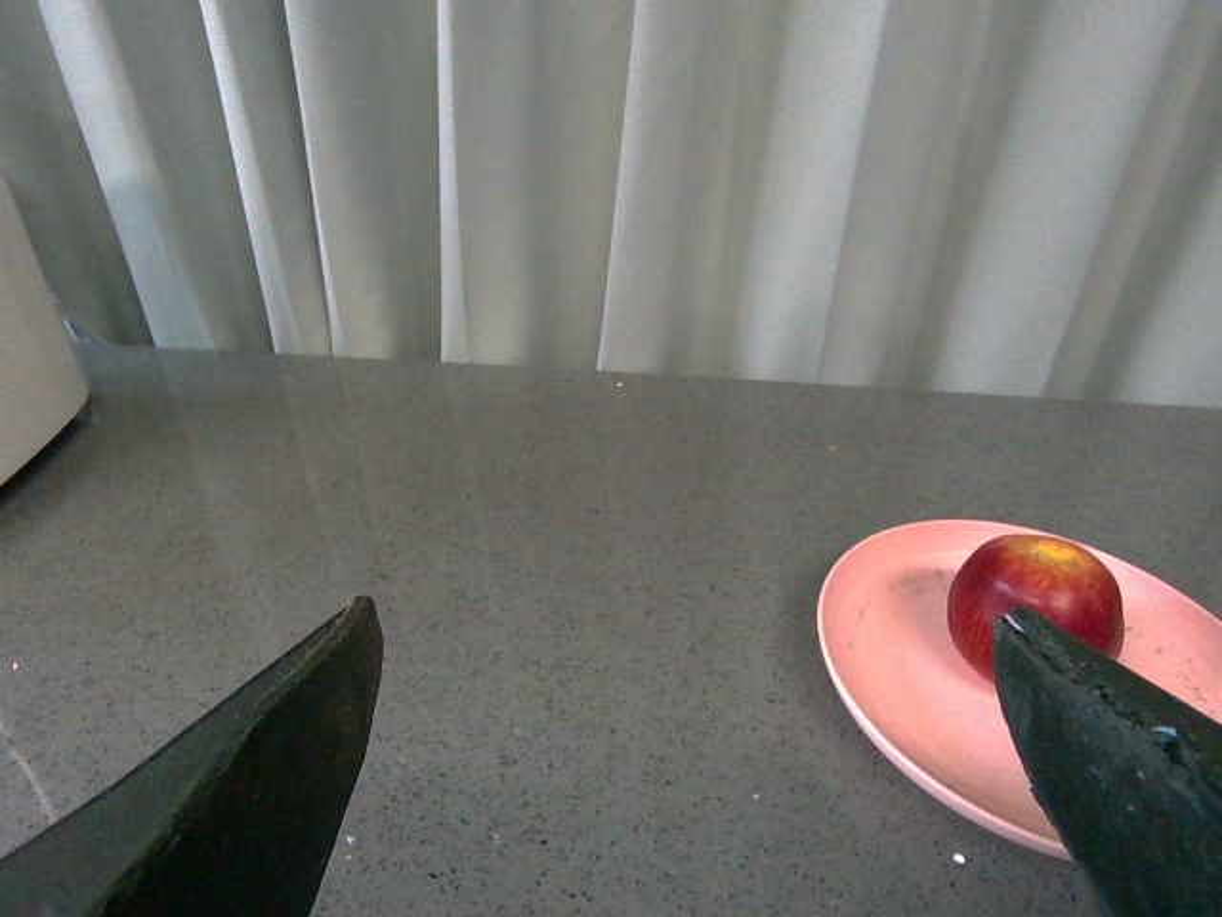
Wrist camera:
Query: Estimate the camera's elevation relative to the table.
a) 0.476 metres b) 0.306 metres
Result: b
